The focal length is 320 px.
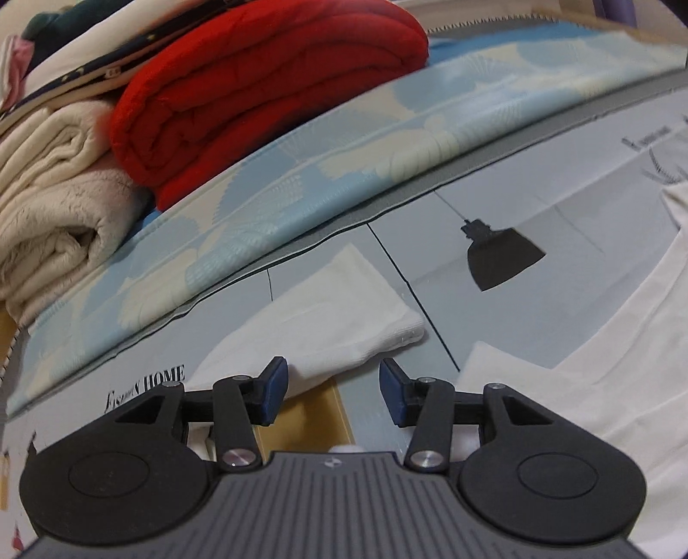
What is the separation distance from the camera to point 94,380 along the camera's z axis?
282mm

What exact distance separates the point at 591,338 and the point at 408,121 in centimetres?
32.3

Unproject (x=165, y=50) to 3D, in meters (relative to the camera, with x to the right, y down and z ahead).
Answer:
(-0.284, -0.397, 0.370)

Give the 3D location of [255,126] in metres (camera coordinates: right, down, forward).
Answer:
(-0.126, -0.254, 0.454)

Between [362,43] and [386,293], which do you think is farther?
[362,43]

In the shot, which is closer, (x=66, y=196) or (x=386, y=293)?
(x=386, y=293)

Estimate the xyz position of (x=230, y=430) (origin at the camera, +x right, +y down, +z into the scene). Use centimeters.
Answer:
(-2.6, 3.5, 7.0)

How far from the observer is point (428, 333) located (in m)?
0.182

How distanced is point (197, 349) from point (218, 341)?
0.023 metres

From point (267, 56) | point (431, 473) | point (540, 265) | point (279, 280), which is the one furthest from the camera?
point (267, 56)

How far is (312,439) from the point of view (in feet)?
0.542

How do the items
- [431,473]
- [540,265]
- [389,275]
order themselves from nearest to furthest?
[431,473] → [540,265] → [389,275]

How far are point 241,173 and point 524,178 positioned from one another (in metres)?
0.374

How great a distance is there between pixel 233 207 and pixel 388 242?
22.6 cm

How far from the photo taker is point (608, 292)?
0.143 m

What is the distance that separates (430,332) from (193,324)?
0.664ft

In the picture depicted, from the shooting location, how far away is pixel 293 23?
0.337 metres

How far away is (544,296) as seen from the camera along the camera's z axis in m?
0.163

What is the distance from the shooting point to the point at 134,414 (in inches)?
2.88

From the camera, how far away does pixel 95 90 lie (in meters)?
0.385

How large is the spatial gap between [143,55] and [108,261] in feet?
1.257

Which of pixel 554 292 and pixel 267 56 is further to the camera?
pixel 267 56

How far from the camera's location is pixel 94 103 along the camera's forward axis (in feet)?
1.269
